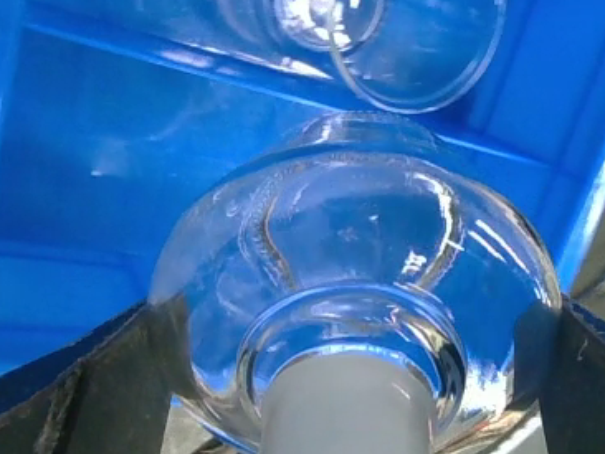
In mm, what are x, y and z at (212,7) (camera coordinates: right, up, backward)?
(-31, 77, -229)

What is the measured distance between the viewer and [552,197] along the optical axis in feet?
0.759

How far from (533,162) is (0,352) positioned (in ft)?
0.595

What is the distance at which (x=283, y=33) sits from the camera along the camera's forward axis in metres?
0.240

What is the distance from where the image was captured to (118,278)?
230 millimetres

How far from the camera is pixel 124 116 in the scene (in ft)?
0.762

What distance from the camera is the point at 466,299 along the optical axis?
116 mm

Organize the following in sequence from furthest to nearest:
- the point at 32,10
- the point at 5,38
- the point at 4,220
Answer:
1. the point at 4,220
2. the point at 32,10
3. the point at 5,38

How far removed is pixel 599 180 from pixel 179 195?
0.153 m

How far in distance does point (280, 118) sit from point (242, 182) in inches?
5.18

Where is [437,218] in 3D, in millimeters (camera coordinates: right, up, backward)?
(24, 1, -115)

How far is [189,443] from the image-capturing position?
1.004 ft

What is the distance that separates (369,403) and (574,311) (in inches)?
1.83

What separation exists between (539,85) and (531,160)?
1.38 inches

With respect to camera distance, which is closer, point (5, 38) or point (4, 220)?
point (5, 38)

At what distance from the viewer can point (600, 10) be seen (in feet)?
0.727

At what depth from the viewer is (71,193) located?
236 millimetres

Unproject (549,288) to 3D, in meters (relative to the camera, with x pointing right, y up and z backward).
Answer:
(0.049, -0.012, -0.124)

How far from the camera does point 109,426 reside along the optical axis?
100 mm

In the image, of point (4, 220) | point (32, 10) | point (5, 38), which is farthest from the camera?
point (4, 220)

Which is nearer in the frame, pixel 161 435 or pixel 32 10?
pixel 161 435

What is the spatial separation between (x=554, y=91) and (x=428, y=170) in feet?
0.485

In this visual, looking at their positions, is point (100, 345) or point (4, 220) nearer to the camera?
point (100, 345)
